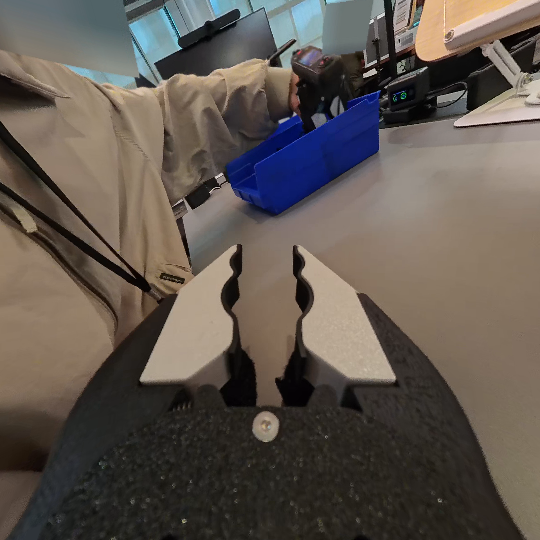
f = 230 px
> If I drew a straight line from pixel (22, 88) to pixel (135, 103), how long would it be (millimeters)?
~169 millimeters
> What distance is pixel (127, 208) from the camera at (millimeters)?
~340 millimeters
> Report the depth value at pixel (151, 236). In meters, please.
~0.358 meters
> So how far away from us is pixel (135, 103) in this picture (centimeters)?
~38.4 centimeters
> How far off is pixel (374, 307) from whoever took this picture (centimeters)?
~8.6 centimeters
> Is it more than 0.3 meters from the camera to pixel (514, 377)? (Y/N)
N
